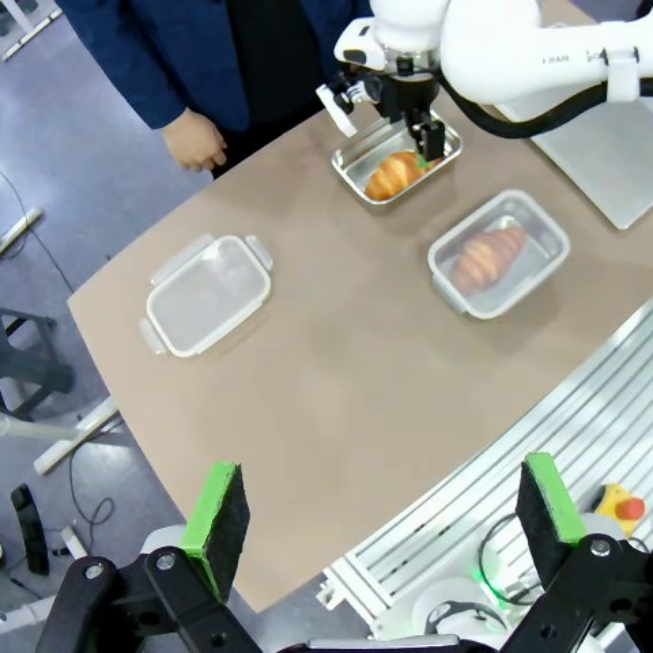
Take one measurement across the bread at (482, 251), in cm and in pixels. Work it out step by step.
Real size ≈ 7.1 cm
Endpoints: (470, 239), (505, 274)
Apparent size = √((505 - 470)² + (274 - 239)²) = 49 px
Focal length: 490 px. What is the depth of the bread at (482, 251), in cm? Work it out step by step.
Distance from the camera = focal length × real size / apparent size = 490 × 7.1 / 49 = 71.0 cm
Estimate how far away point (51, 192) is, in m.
1.779
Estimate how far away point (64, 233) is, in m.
1.727
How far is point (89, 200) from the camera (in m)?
1.761
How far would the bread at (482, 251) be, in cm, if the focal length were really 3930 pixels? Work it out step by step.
Distance from the camera = focal length × real size / apparent size = 3930 × 7.1 / 49 = 569.4 cm
